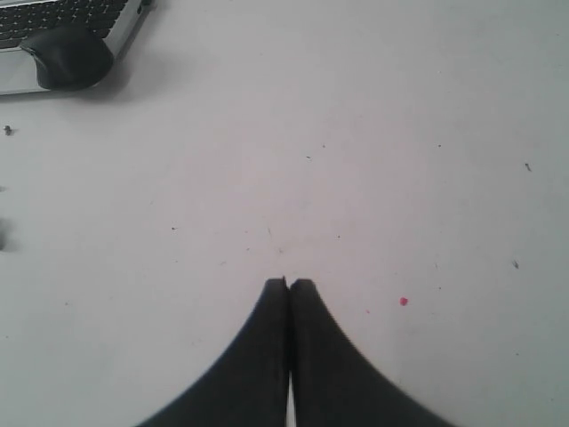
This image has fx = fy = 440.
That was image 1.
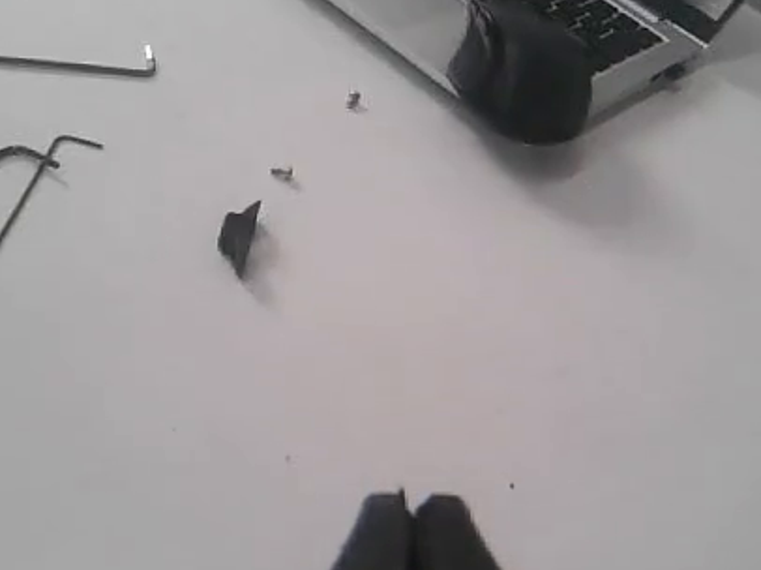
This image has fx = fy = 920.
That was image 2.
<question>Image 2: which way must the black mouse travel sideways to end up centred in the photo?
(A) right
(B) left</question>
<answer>(B) left</answer>
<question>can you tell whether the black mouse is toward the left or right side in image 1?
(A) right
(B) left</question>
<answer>(B) left</answer>
